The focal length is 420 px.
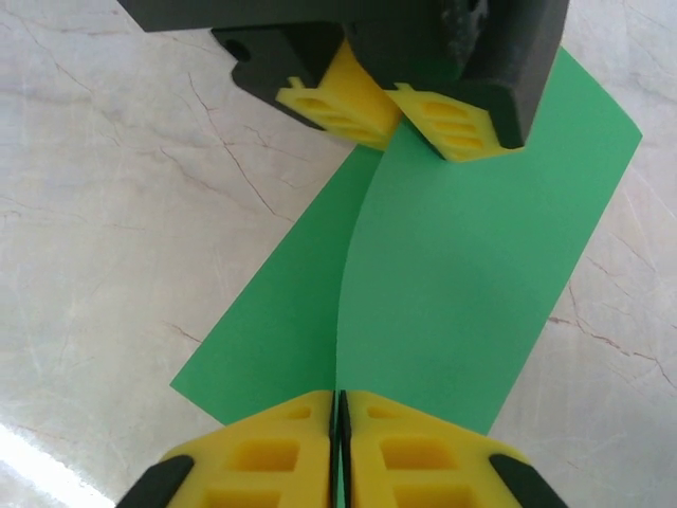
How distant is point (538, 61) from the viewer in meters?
0.08

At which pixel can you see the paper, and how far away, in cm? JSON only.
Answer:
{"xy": [465, 254], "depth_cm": 14.8}

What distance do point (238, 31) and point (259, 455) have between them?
8.2cm

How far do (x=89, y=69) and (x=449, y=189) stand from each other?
133 mm

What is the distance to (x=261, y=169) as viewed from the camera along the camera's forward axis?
0.486 ft

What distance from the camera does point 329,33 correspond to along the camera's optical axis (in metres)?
0.09

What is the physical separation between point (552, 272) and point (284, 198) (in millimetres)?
106

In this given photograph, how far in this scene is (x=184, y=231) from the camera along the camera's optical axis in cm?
13.8

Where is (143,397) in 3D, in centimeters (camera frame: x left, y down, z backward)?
(5.8, 4.3, -12.6)

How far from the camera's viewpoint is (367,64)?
0.239 ft

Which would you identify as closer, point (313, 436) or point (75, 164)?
point (313, 436)

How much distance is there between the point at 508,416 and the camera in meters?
0.15

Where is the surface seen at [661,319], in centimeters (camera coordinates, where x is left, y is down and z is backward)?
(-13.3, 2.6, -16.6)

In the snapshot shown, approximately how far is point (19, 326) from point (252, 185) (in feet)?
0.27

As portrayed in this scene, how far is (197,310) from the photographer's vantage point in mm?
134

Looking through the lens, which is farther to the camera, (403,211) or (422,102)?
(403,211)

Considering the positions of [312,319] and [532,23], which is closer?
[532,23]

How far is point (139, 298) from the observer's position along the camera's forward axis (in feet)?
0.43
